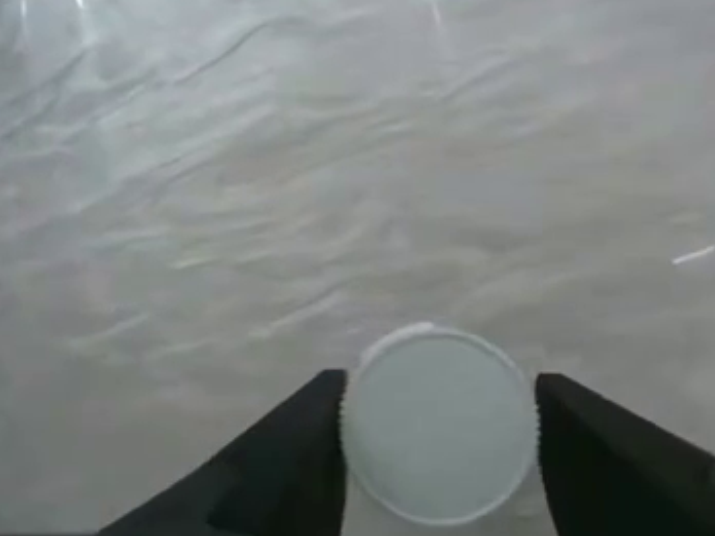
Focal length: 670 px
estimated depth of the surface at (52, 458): 0.170 m
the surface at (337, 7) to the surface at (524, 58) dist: 0.050 m
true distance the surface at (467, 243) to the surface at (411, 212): 0.015 m
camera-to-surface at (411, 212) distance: 0.161 m
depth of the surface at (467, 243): 0.157 m
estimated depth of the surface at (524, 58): 0.162 m
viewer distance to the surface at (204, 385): 0.165 m
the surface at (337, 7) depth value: 0.174 m
